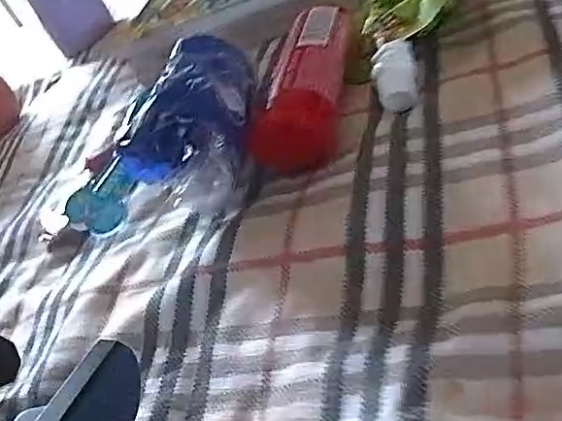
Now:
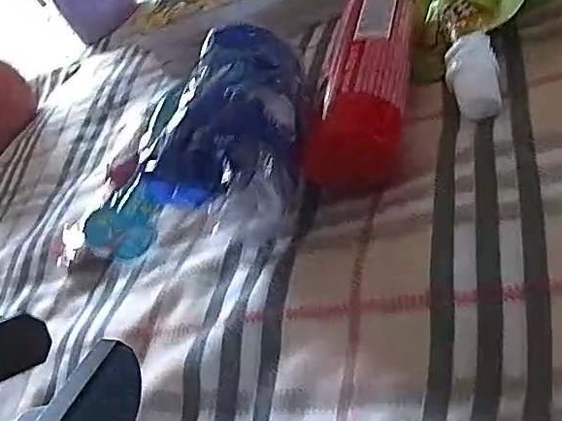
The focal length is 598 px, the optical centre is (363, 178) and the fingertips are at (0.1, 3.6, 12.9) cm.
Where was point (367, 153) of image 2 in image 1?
[302, 136]
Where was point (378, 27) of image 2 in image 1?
[318, 36]
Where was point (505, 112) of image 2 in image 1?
[419, 104]
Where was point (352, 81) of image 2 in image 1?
[293, 80]
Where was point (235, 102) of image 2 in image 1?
[194, 90]
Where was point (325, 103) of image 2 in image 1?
[270, 97]
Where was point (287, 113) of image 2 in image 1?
[237, 103]
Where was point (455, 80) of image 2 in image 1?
[378, 78]
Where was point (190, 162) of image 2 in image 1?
[157, 139]
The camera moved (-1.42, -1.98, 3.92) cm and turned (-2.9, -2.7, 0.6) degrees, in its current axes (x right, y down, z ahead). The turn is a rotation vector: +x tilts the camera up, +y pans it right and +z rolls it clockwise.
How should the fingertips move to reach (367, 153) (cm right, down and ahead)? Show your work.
Same point in image 1: (302, 136)
Lens distortion: small
Corrected for the turn = (302, 136) rotated by (2.9, 2.7, -0.6) degrees = (330, 106)
Disparity in y = 106 - 153 = -47 px
Pixels from centre = 106 - 178 = -72 px
Depth = (focal length · move down - pixels from centre · move ahead) / disparity = (598 · (-1.98) - (-72) · 3.92) / (-47) = (-1184.04 - (-282.24)) / (-47) = -901.8 / (-47) = 19.2 cm
Right of the camera = (x - centre x) · depth / focal length = (367 - 363) · 19.2 / 598 = 0.1 cm
Down from the camera = (y - centre y) · depth / focal length = (153 - 178) · 19.2 / 598 = -0.8 cm
From the fingertips = (right, down, depth) - fingertips = (0.1, -0.8, 19.2) - (0.1, 3.6, 12.9) = (0.0, -4.4, 6.3) cm
Between the fingers? no
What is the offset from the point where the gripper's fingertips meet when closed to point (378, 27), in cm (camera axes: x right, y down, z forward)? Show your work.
Same point in image 1: (318, 36)
Lens distortion: small
Corrected for the turn = (318, 36) rotated by (2.9, 2.7, -0.6) degrees = (344, 4)
Disparity in x = 344 - 378 = -34 px
Pixels from centre = 344 - 363 = -19 px
Depth = (focal length · move right - pixels from centre · move ahead) / disparity = (598 · (-1.42) - (-19) · 3.92) / (-34) = (-849.16 - (-74.48)) / (-34) = -774.68 / (-34) = 22.8 cm
Right of the camera = (x - centre x) · depth / focal length = (378 - 363) · 22.8 / 598 = 0.6 cm
Down from the camera = (y - centre y) · depth / focal length = (27 - 178) · 22.8 / 598 = -5.8 cm
From the fingertips = (right, down, depth) - fingertips = (0.6, -5.8, 22.8) - (0.1, 3.6, 12.9) = (0.5, -9.4, 9.9) cm
Between the fingers? no
